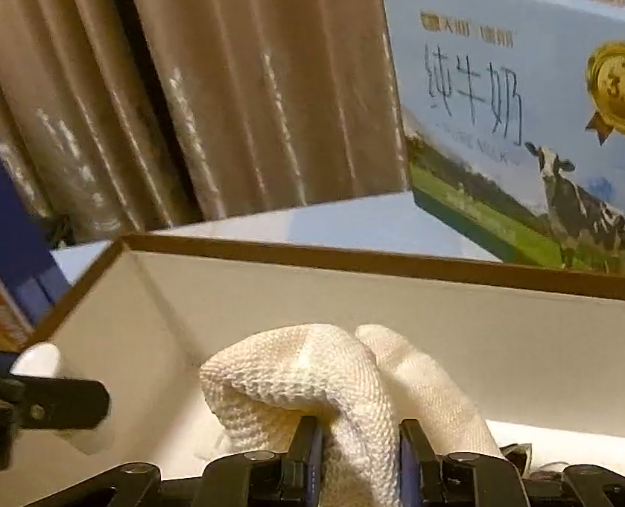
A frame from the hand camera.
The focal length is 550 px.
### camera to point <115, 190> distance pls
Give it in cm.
154.5

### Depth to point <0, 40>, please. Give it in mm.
1295

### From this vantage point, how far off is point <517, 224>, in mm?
359

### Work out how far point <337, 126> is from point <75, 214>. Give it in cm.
86.3

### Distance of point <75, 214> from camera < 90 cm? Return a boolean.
false

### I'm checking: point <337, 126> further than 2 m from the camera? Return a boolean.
false

